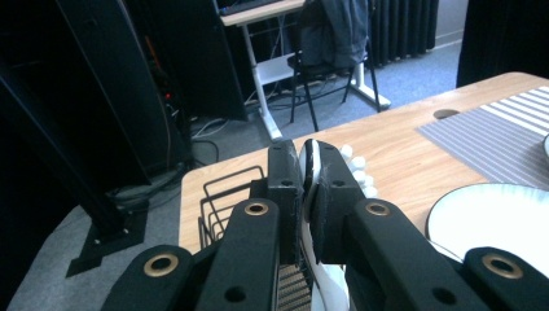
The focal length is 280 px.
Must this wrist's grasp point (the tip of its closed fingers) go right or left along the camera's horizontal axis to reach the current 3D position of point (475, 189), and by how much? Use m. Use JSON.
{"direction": "right", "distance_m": 0.246}

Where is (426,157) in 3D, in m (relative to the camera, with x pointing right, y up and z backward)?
(0.259, -0.002, -0.478)

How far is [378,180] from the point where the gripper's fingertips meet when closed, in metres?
0.381

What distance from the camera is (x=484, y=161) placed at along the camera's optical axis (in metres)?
0.441

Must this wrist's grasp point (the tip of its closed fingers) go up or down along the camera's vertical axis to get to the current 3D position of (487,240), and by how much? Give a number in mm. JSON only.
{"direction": "down", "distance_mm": 91}

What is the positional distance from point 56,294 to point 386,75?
240.0cm

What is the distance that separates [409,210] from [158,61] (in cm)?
188.8

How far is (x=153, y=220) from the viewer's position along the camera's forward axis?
1.390 metres

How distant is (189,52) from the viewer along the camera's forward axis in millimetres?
1718

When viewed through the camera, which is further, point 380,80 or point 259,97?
point 380,80

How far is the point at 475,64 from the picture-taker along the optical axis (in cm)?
139.5

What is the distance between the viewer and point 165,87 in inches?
72.75

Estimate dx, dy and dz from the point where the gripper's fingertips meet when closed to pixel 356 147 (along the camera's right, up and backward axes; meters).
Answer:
(0.149, 0.025, -0.431)

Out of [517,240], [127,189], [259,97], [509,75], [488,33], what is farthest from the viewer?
[259,97]

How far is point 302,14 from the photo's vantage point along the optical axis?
1294mm

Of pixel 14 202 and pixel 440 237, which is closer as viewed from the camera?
pixel 440 237

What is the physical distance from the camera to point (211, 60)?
5.428 feet

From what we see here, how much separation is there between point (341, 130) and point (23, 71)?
4.573 feet

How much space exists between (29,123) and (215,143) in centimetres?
105.7

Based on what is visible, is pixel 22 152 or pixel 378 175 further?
pixel 22 152

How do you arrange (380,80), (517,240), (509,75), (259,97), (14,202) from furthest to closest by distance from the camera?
1. (380,80)
2. (259,97)
3. (14,202)
4. (509,75)
5. (517,240)

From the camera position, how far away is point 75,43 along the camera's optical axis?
119.1 cm

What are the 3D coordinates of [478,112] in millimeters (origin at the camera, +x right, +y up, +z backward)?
(405, 87, -554)

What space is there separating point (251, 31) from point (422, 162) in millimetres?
1795

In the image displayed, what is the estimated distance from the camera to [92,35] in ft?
3.889

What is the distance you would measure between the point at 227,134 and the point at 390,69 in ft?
4.718

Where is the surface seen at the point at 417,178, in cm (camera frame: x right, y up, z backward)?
(22.6, -3.5, -44.3)
